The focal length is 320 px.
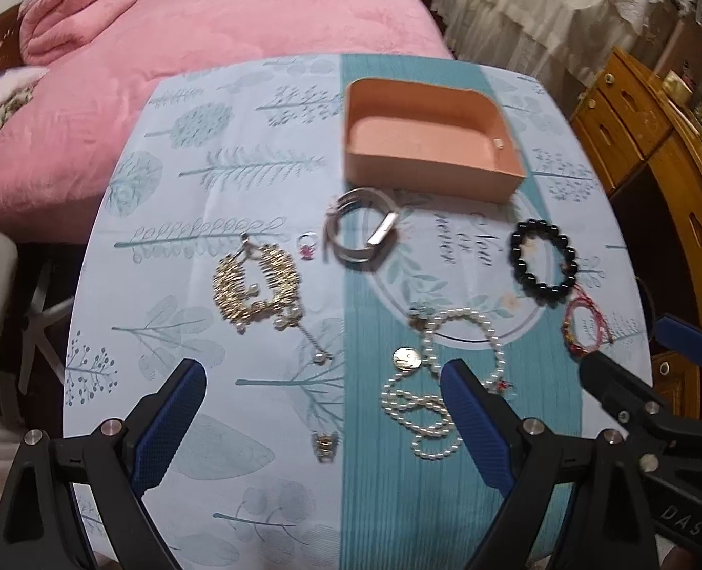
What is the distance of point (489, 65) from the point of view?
1164mm

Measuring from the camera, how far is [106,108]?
543mm

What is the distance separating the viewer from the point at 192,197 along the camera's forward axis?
293 millimetres

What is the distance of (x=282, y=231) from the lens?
0.919 ft

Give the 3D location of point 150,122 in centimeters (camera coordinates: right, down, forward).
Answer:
(-28.3, -23.3, 34.0)

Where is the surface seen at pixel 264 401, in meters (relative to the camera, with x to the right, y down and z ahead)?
(-0.067, 0.093, 0.231)

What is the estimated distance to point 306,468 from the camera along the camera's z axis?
0.214 metres

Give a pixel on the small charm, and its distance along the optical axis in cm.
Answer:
(326, 446), 22.1 cm

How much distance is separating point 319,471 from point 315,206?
0.233 metres

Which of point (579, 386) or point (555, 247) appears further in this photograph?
point (555, 247)

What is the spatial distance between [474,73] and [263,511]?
59.7 centimetres

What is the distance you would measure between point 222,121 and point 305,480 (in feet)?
1.308

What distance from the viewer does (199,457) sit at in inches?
8.32

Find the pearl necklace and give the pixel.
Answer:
(427,412)

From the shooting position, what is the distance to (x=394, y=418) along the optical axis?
9.00 inches

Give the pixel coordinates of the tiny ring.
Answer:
[307,246]

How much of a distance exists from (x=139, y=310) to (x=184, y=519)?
201mm

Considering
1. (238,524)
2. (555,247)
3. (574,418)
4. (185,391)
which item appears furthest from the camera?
(555,247)

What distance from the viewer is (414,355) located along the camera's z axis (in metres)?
0.244

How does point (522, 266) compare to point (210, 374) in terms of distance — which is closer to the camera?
point (210, 374)
